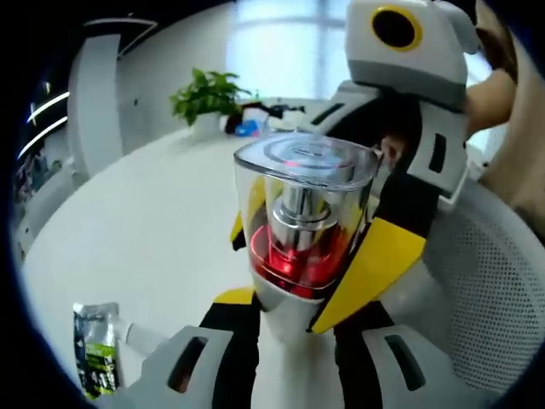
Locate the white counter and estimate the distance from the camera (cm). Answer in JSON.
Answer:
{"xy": [162, 221], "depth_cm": 27.1}

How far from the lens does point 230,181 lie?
39.9 centimetres

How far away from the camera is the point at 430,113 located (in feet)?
0.214

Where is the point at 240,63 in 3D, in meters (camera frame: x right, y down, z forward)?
(-0.571, -1.691, 1.525)

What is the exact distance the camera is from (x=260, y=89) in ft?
5.652

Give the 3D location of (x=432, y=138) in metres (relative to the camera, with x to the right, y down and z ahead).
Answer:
(0.067, -0.034, 0.061)

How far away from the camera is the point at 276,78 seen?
1.645 meters

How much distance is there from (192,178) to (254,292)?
0.416 m

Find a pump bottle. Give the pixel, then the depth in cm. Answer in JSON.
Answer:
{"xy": [306, 222], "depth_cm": 5.3}

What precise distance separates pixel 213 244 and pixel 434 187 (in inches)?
10.09

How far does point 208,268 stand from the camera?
205 millimetres

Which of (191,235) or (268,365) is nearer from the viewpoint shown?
(268,365)

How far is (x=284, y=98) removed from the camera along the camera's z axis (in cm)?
178.3

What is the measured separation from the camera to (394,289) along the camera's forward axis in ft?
0.596

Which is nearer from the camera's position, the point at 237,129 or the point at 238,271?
the point at 238,271

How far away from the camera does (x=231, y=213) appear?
0.300m

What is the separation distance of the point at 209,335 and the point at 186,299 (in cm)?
14.8

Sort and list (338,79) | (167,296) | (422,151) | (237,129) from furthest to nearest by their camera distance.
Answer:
1. (338,79)
2. (237,129)
3. (167,296)
4. (422,151)

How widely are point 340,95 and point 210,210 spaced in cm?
28.1
